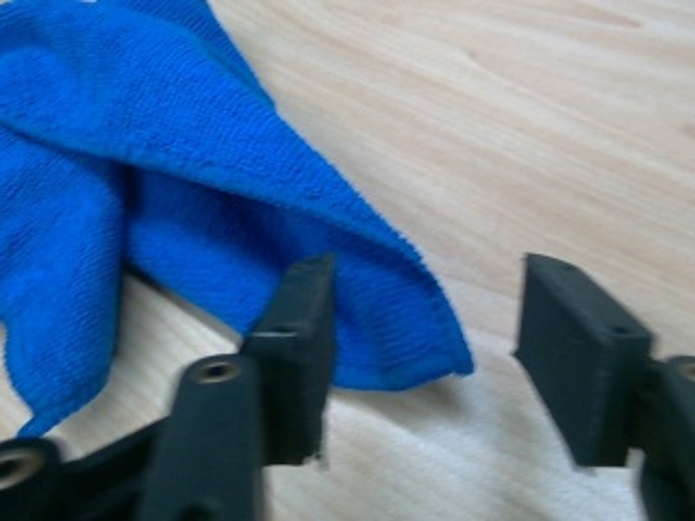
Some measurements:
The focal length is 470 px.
Between the cloth at (92, 163) and pixel (613, 493), the distance is 19.4 cm.
Judging by eye, pixel (296, 456) is 7.3 cm from the camera.
The distance of pixel (659, 90) from pixel (385, 385) is about 15.8 cm.
The actual distance between pixel (546, 157) and pixel (511, 51) is close to 6.3 cm.
Going straight from pixel (296, 456) to pixel (650, 333) covers 5.6 cm.
From where the picture was taken, pixel (511, 51) is about 19.9 cm away.
Pixel (659, 90) appears at a camera distance of 17.3 cm.
